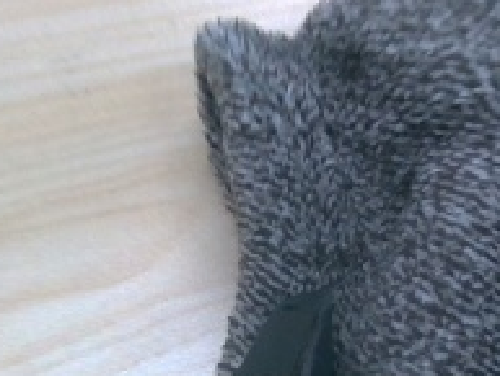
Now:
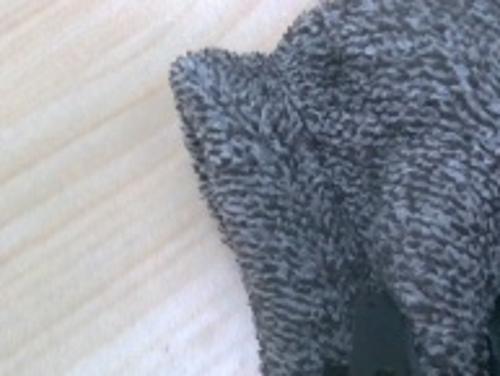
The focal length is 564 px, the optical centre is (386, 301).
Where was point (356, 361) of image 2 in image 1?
on the gripper
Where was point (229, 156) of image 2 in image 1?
moved
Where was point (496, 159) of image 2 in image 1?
moved
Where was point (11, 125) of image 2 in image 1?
out of view
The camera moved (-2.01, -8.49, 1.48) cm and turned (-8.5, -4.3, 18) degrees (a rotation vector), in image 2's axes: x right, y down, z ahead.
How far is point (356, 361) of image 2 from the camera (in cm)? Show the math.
Same point in image 1: it moves with the camera, so can't triangulate
Depth by eye ~ 7.7 cm
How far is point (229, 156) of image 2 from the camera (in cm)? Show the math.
Same point in image 1: it moved, so can't triangulate
Depth by eye ~ 9.4 cm
